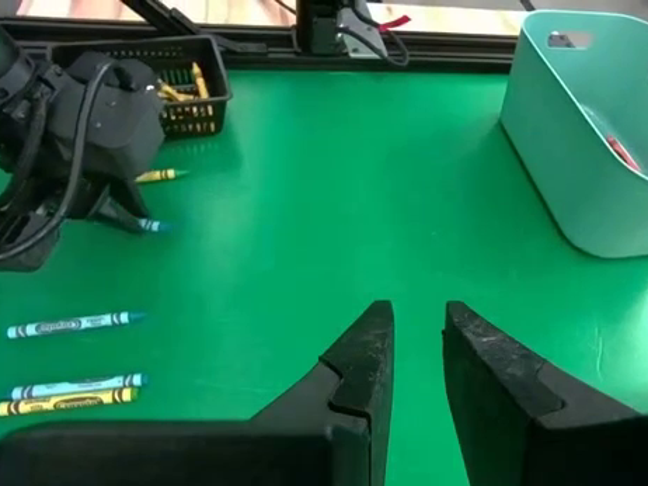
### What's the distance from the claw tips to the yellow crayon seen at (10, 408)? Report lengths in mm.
316

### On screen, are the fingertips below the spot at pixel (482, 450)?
no

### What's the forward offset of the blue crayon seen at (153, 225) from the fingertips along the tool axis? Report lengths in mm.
278

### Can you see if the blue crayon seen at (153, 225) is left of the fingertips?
yes

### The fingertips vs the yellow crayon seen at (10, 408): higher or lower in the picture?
higher

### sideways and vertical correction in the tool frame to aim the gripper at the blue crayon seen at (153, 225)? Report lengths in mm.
left by 207 / down by 62

